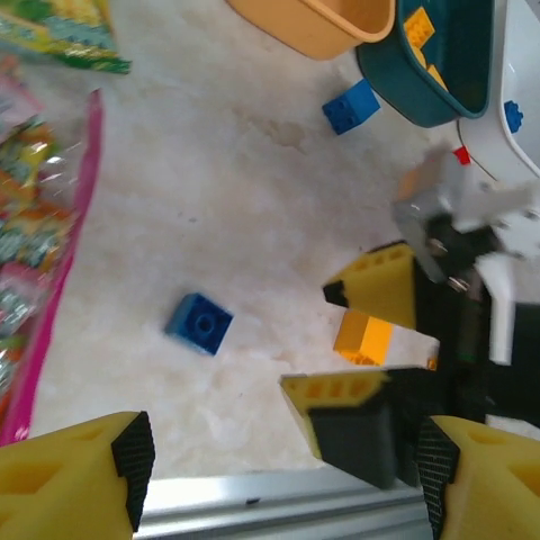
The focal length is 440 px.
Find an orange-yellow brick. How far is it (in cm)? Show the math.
Location: (363, 336)
Edge pixels: (338, 331), (387, 348)
Size in the image = √((387 − 338)² + (348 − 331)²) = 52 px
Real size ≈ 4.4 cm
Distance from the camera = focal length × real size ÷ size in the image = 440 × 4.4 ÷ 52 = 37.2 cm
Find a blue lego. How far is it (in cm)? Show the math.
Location: (198, 323)
Edge pixels: (175, 310), (223, 335)
Size in the image = √((223 − 175)² + (335 − 310)²) = 54 px
Real size ≈ 3.6 cm
Distance from the camera = focal length × real size ÷ size in the image = 440 × 3.6 ÷ 54 = 29.3 cm
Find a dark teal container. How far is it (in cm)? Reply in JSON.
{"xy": [459, 47], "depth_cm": 55.0}
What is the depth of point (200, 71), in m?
0.338
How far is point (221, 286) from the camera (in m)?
0.326
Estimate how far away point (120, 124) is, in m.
0.294
